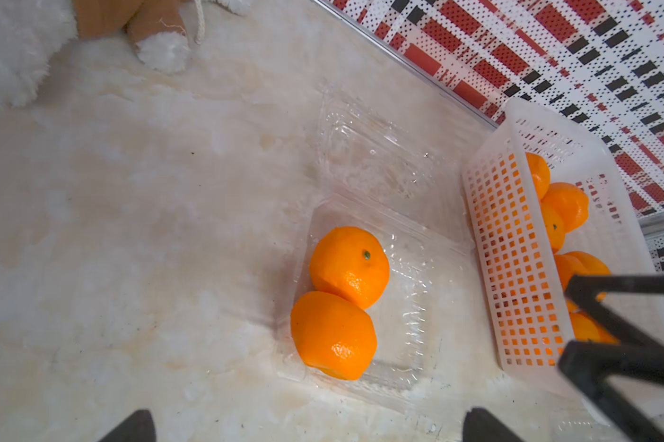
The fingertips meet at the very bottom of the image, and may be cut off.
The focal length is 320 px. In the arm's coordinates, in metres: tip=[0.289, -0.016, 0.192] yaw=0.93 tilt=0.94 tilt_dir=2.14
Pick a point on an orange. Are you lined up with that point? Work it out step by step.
Orange: at (333, 332)
Going straight down, the gripper lands at: (205, 403)
Offset right in the picture ~ 0.080 m
Offset up in the picture ~ 0.047 m
Picture right, in the arm's axes = (cos(yaw), sin(yaw)) = (cos(0.93), sin(0.93)) = (0.598, 0.802)
Picture up, in the arm's axes = (-sin(yaw), cos(yaw)) = (-0.802, 0.598)
Move = offset right * picture right + offset up * picture up = 0.080 * (0.598, 0.802) + 0.047 * (-0.802, 0.598) = (0.010, 0.092) m
New position = tip + move = (0.289, -0.016) + (0.010, 0.092) = (0.299, 0.076) m
Length of the move = sqrt(0.010**2 + 0.092**2) = 0.093 m
Lined up (within 0.02 m)? 0.093 >= 0.02, so no
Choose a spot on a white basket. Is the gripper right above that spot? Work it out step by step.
White basket: at (531, 324)
Going straight down, the gripper lands at: (205, 403)
Offset right in the picture ~ 0.324 m
Offset up in the picture ~ 0.068 m
Picture right, in the arm's axes = (cos(yaw), sin(yaw)) = (cos(0.93), sin(0.93)) = (0.598, 0.802)
Picture up, in the arm's axes = (-sin(yaw), cos(yaw)) = (-0.802, 0.598)
Move = offset right * picture right + offset up * picture up = 0.324 * (0.598, 0.802) + 0.068 * (-0.802, 0.598) = (0.139, 0.301) m
New position = tip + move = (0.289, -0.016) + (0.139, 0.301) = (0.428, 0.285) m
Length of the move = sqrt(0.139**2 + 0.301**2) = 0.332 m
Lined up (within 0.02 m)? 0.332 >= 0.02, so no
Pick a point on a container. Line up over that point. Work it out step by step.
Container: at (386, 181)
Going straight down, the gripper lands at: (205, 403)
Offset right in the picture ~ 0.191 m
Offset up in the picture ~ 0.234 m
Picture right, in the arm's axes = (cos(yaw), sin(yaw)) = (cos(0.93), sin(0.93)) = (0.598, 0.802)
Picture up, in the arm's axes = (-sin(yaw), cos(yaw)) = (-0.802, 0.598)
Move = offset right * picture right + offset up * picture up = 0.191 * (0.598, 0.802) + 0.234 * (-0.802, 0.598) = (-0.073, 0.293) m
New position = tip + move = (0.289, -0.016) + (-0.073, 0.293) = (0.216, 0.277) m
Length of the move = sqrt((-0.073)**2 + 0.293**2) = 0.302 m
Lined up to begin with (within 0.02 m)? 0.302 >= 0.02, so no
